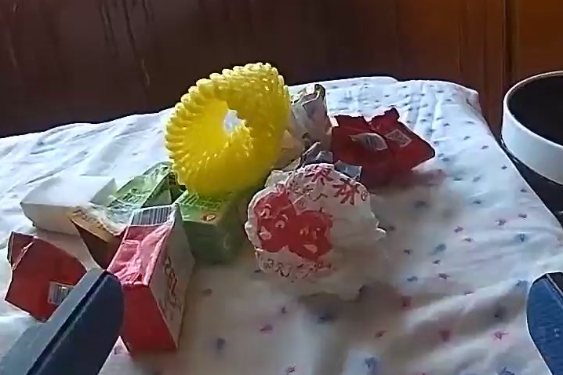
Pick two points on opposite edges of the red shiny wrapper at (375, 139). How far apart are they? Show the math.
Real size ≈ 5.1 cm
Opposite edges: (362, 117), (397, 176)
Apparent size = √((397 - 362)² + (176 - 117)²) = 69 px
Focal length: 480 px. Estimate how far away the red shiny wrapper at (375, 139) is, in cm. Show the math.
Distance = focal length · real size / apparent size = 480 · 5.1 / 69 = 35.5 cm
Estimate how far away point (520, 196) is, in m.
0.312
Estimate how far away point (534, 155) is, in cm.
33.4
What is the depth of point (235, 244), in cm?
30.8
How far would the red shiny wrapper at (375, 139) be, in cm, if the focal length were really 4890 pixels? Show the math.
Distance = focal length · real size / apparent size = 4890 · 5.1 / 69 = 361.4 cm
